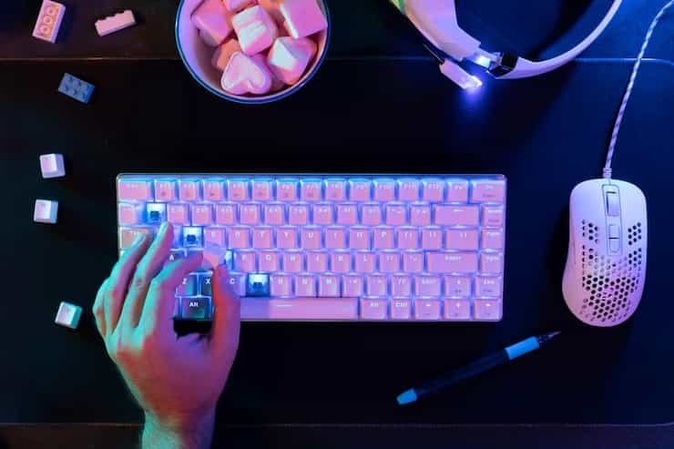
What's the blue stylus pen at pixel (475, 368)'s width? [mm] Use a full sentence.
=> The span of the blue stylus pen at pixel (475, 368) from edge to edge is 10 mm.
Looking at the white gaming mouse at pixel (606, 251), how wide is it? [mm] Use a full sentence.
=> The real-world width of the white gaming mouse at pixel (606, 251) is close to 60 mm.
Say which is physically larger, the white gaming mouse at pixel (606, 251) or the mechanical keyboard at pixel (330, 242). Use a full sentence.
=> In reality, between the mechanical keyboard at pixel (330, 242) and the white gaming mouse at pixel (606, 251), the bigger object is the mechanical keyboard.
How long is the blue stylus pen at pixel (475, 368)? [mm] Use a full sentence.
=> The true length of the blue stylus pen at pixel (475, 368), not its pixel size, is 143 mm.
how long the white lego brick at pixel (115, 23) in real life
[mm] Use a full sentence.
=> In the real world, the longest dimension of the white lego brick at pixel (115, 23) is about 33 mm.
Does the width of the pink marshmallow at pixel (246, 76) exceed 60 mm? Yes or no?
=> no
